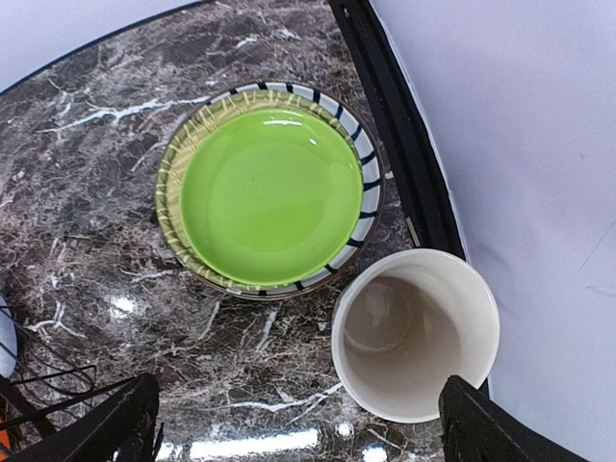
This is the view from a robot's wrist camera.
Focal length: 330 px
Suppose the gripper grabbed at its current spot and missed the mug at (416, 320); from the camera's view, was the miss to the left or right of the mug?
A. right
B. left
Answer:
B. left
If you pull the mug toward the centre of the photo, on which side of it are you, left or right?
A. right
B. left
Answer:
B. left
